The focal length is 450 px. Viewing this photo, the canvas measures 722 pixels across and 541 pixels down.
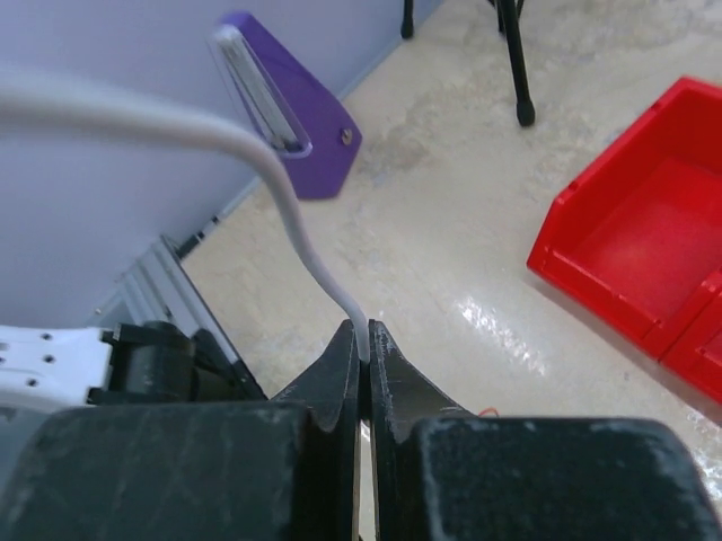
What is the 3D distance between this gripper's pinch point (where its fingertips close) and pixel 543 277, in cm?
26.4

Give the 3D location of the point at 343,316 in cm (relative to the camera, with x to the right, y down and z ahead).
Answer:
(-2.7, 4.0, 46.0)

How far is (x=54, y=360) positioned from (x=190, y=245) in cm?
32.7

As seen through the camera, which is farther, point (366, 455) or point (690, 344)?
point (690, 344)

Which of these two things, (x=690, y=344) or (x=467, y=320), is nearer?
(x=690, y=344)

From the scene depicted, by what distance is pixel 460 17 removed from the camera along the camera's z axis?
59.8 cm

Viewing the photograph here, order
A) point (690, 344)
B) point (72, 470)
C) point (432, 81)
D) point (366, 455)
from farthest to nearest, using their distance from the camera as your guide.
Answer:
point (432, 81) > point (690, 344) > point (366, 455) > point (72, 470)

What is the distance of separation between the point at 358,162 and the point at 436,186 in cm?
11.7

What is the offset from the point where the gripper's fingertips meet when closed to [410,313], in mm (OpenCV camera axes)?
(40, 17, 282)

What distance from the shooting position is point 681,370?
0.293 metres

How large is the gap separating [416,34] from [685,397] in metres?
0.550

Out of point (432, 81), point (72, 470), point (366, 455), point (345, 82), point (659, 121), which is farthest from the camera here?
point (345, 82)

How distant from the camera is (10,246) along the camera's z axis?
526 millimetres

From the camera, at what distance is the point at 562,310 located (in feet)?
1.229

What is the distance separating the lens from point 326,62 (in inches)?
25.13

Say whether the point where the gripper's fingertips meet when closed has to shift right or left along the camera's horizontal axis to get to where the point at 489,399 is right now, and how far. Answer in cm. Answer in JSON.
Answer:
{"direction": "right", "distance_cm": 10.0}

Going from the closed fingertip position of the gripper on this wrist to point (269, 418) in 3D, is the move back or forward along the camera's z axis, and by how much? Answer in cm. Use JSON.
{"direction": "back", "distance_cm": 11.6}

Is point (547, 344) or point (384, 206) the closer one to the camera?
point (547, 344)

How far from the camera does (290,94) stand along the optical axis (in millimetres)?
462

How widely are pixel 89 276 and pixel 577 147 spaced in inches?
24.72

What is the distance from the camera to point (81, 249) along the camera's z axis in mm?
579

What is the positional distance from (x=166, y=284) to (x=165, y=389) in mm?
279

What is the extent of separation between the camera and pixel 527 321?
38.2cm

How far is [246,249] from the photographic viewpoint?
563 millimetres

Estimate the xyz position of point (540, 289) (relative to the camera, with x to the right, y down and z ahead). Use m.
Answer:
(0.150, 0.010, 0.390)

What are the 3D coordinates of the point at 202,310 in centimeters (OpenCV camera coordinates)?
(-20.6, 4.1, 54.5)

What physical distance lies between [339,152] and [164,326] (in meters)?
0.281
